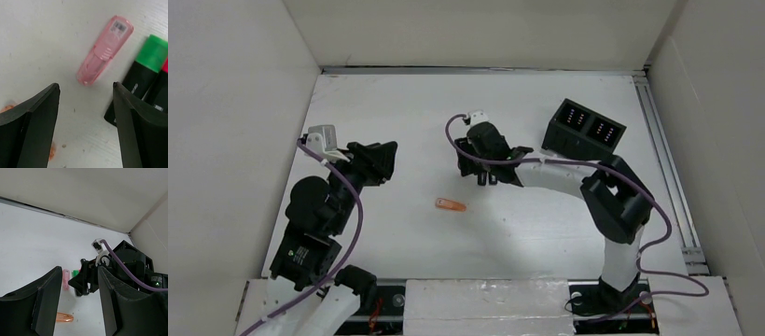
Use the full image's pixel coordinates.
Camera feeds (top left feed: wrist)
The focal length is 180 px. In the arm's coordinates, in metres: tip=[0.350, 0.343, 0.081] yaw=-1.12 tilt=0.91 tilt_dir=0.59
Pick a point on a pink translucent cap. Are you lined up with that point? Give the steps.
Pink translucent cap: at (104, 50)
Spot straight below the gripper: (95, 82)
Error right in the image ≈ 0.012 m
Error up in the image ≈ 0.035 m
Image right, in the arm's axes = (cos(yaw), sin(yaw)) = (cos(-1.12), sin(-1.12)) = (0.436, -0.900)
Image up, in the arm's axes = (-sin(yaw), cos(yaw)) = (0.900, 0.436)
Move = error right × image right + error up × image up = 0.012 × (0.436, -0.900) + 0.035 × (0.900, 0.436) = (0.037, 0.004) m
Goal = tip + move = (0.350, 0.343) + (0.037, 0.004) = (0.387, 0.347) m
Distance to move = √(0.037² + 0.004²) = 0.037 m
Lined up (within 0.02 m)? 0.037 ≥ 0.02, so no
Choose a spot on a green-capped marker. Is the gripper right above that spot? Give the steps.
Green-capped marker: at (146, 69)
Spot straight below the gripper: (95, 82)
Error right in the image ≈ 0.054 m
Error up in the image ≈ 0.014 m
Image right, in the arm's axes = (cos(yaw), sin(yaw)) = (cos(-1.12), sin(-1.12)) = (0.436, -0.900)
Image up, in the arm's axes = (-sin(yaw), cos(yaw)) = (0.900, 0.436)
Move = error right × image right + error up × image up = 0.054 × (0.436, -0.900) + 0.014 × (0.900, 0.436) = (0.036, -0.042) m
Goal = tip + move = (0.350, 0.343) + (0.036, -0.042) = (0.386, 0.301) m
Distance to move = √(0.036² + (-0.042)²) = 0.055 m
Lined up (within 0.02 m)? 0.055 ≥ 0.02, so no
